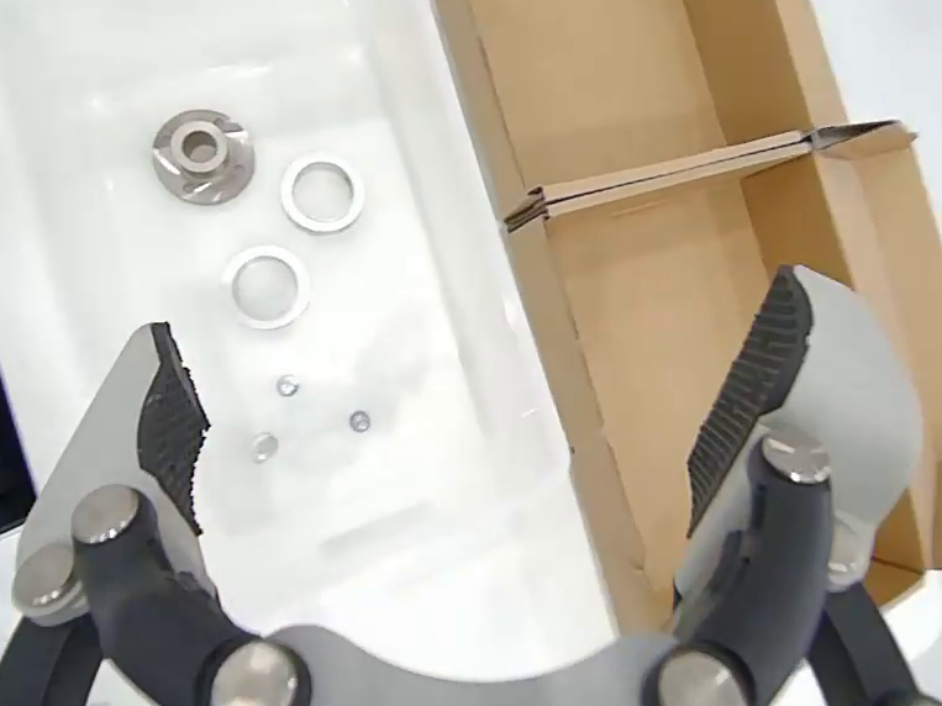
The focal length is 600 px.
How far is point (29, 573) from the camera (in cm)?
7.6
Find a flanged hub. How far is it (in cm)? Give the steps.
Position in the image: (204, 157)
Edges: (203, 110), (203, 205)
Size in pixels = 205 - 110 = 95 px
Actual size ≈ 5.4 cm
Distance from the camera = focal length × actual size / size in pixels = 600 × 5.4 / 95 = 34.1 cm
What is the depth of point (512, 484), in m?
0.39
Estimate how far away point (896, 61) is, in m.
1.49
